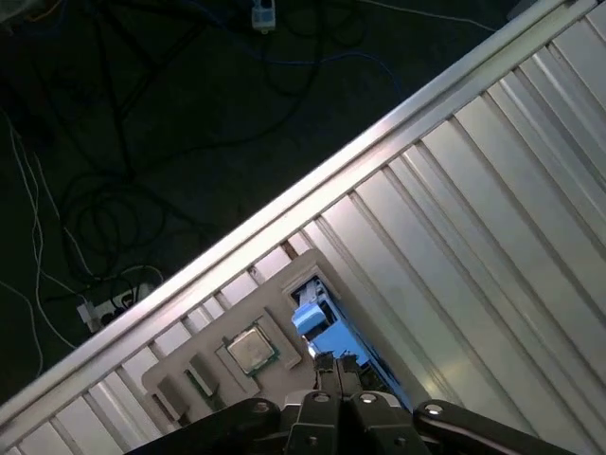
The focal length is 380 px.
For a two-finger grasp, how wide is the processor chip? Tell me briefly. 3.2 cm
